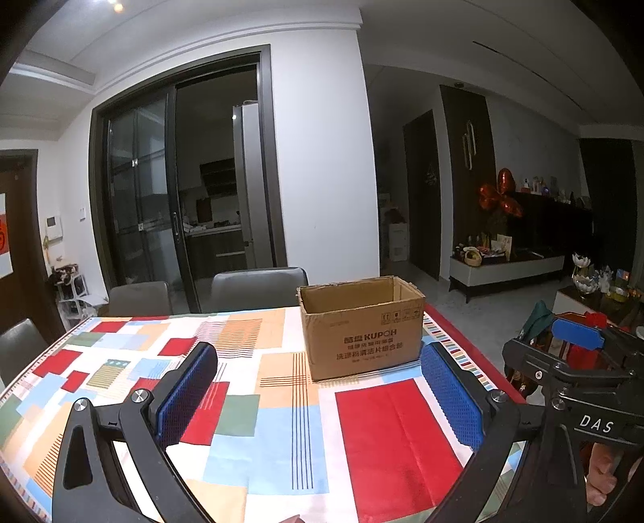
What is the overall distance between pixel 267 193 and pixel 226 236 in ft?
7.216

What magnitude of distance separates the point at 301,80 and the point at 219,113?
2.190 metres

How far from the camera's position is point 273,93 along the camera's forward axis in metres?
1.225

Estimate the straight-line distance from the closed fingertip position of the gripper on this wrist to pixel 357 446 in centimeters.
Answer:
29.4

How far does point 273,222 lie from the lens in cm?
148.9

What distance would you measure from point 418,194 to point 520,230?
149.7cm

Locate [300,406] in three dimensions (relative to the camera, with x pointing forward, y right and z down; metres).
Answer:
(0.401, -0.035, 0.241)

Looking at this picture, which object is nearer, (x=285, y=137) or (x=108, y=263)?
(x=285, y=137)

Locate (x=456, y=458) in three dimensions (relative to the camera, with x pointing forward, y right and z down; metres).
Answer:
(0.244, 0.201, 0.271)

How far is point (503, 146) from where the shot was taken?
2053mm

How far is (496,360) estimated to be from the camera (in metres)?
1.320

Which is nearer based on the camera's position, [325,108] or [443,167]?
[325,108]

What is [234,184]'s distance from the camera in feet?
11.469

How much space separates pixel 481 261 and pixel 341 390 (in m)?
2.288

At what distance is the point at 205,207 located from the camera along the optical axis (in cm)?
365.2

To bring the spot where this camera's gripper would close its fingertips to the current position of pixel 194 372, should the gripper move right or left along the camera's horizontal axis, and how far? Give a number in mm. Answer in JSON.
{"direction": "left", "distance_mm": 53}

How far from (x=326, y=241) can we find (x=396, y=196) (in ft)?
8.782

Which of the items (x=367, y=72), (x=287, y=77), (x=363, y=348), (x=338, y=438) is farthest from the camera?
(x=367, y=72)

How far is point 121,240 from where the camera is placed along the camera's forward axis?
59.69 inches

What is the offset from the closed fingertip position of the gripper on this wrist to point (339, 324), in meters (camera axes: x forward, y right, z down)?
(0.298, 0.035, 0.055)

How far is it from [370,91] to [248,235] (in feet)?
7.596

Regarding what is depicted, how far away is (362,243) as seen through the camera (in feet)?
5.129

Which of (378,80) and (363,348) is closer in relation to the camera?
(363,348)

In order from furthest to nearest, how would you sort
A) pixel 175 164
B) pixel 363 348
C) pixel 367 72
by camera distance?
pixel 367 72 → pixel 175 164 → pixel 363 348

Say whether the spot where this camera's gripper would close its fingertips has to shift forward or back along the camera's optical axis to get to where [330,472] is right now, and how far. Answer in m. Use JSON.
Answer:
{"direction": "forward", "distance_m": 0.136}

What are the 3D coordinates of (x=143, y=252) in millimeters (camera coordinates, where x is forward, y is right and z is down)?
(1563, -1364, -163)

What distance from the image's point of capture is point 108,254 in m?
1.478
